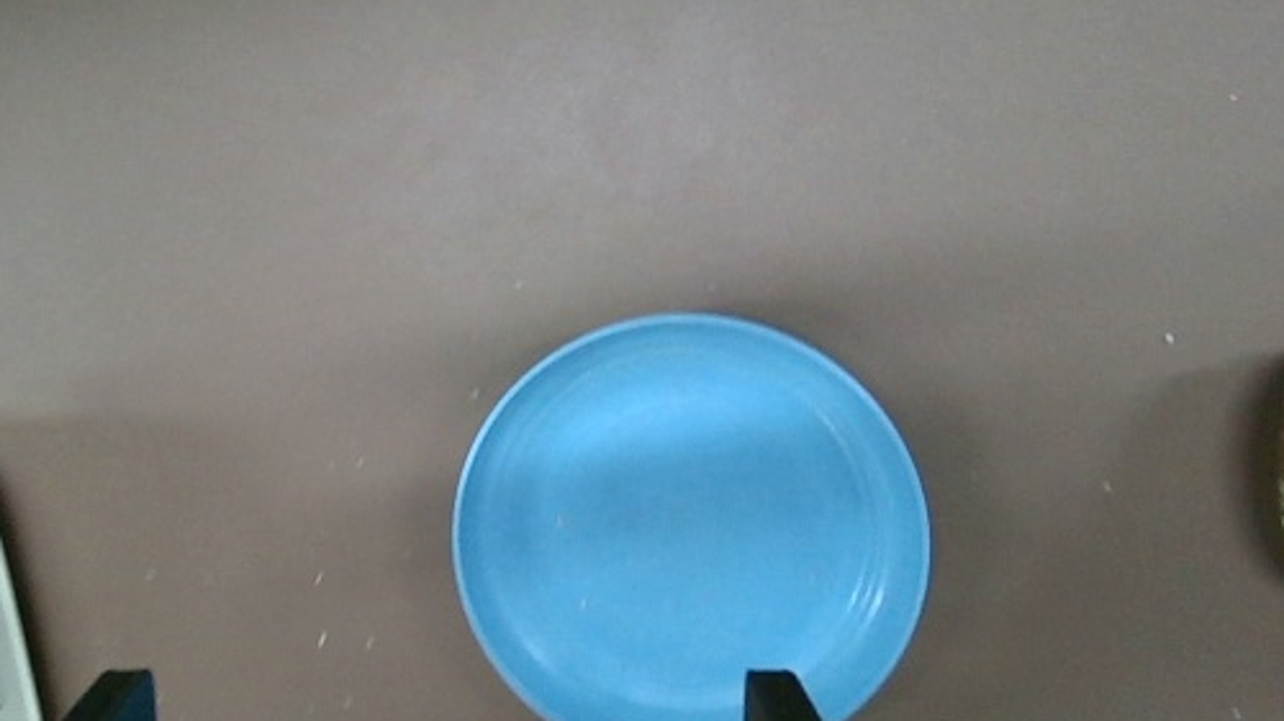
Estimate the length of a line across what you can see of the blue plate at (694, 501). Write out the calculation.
Real size ≈ 19.8 cm
Opposite edges: (472, 628), (905, 450)
Apparent size = √((905 − 472)² + (628 − 450)²) = 468 px
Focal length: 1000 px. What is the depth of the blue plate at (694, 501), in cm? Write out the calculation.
Depth = focal length × real size ÷ apparent size = 1000 × 19.8 ÷ 468 = 42.3 cm
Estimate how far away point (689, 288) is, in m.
0.431
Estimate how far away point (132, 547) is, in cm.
48.4
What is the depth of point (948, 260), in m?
0.415
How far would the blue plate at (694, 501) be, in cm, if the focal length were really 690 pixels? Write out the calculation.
Depth = focal length × real size ÷ apparent size = 690 × 19.8 ÷ 468 = 29.2 cm
